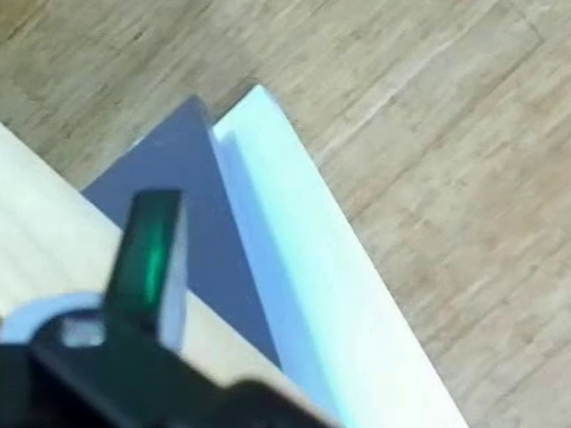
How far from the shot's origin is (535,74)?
1.617 metres

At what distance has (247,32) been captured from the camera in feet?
4.974

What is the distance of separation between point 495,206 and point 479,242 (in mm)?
65

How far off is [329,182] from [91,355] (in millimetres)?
1520

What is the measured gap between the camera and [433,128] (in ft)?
5.330

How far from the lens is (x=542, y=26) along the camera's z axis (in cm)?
159.0

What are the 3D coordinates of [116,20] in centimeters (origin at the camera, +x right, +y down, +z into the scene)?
(-23.9, -27.3, 147.1)

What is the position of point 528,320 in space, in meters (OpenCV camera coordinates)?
(0.401, 0.174, 1.776)

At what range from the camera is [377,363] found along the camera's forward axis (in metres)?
0.798

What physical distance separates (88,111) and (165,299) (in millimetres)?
1418

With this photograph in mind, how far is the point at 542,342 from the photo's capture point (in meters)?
1.795

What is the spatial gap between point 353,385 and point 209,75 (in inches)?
32.49

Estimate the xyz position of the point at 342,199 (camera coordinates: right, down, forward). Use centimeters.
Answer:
(8.8, -2.4, 164.5)

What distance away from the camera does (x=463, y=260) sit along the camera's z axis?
1.717 metres

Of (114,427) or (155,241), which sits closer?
(114,427)

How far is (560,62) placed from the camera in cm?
161.5

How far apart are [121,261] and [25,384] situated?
0.083 ft

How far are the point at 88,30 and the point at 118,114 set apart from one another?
131 millimetres

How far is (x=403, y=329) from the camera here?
0.820 meters
